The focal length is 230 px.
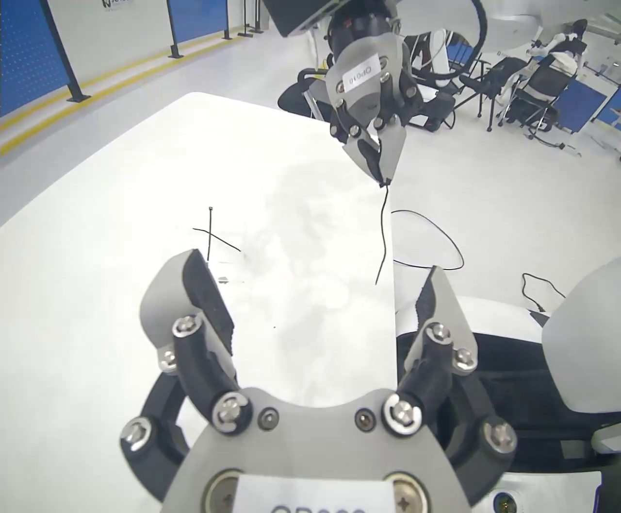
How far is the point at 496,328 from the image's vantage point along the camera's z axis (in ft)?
2.025

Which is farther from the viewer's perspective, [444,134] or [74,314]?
[444,134]

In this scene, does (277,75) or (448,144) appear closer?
(448,144)

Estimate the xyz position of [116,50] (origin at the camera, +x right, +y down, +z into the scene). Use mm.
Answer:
(-1776, -1818, 1833)

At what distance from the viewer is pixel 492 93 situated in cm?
249.4

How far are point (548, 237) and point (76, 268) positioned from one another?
2.381 metres

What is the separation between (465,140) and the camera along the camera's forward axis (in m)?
2.280

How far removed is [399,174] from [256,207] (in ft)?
5.164

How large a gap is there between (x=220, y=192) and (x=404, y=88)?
13.28 inches

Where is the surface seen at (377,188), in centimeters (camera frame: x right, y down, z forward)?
(13.1, -14.8, 50.1)

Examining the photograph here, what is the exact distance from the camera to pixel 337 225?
0.412m

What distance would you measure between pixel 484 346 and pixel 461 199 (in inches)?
53.13

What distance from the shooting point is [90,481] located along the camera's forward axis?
0.167 m

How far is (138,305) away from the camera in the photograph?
269 millimetres

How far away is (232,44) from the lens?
122.44 inches

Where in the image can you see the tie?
(381, 233)

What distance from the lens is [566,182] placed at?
85.51 inches

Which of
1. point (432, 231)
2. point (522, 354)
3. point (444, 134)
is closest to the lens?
point (522, 354)
